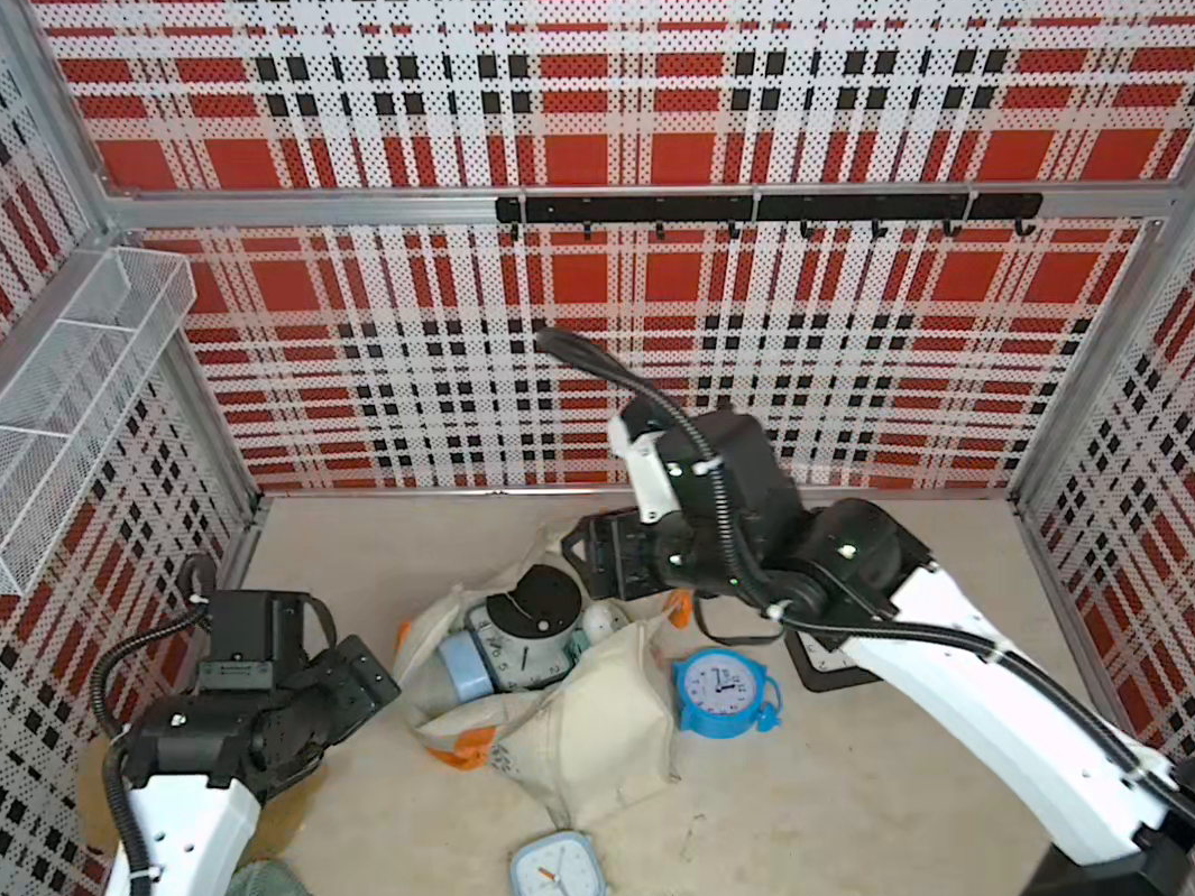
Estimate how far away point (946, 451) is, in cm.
122.4
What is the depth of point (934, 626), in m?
0.454
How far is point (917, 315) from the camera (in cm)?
105.6
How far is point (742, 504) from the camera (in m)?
0.498
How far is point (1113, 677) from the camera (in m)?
1.073
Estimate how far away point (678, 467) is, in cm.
49.8
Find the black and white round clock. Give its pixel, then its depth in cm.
(538, 609), 92.3 cm
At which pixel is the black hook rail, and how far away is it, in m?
(805, 209), 0.886 m
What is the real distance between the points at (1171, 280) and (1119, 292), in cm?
5.6
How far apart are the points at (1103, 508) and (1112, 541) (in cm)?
5.2
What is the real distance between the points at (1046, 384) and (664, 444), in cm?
84.7
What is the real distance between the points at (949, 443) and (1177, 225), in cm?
37.9
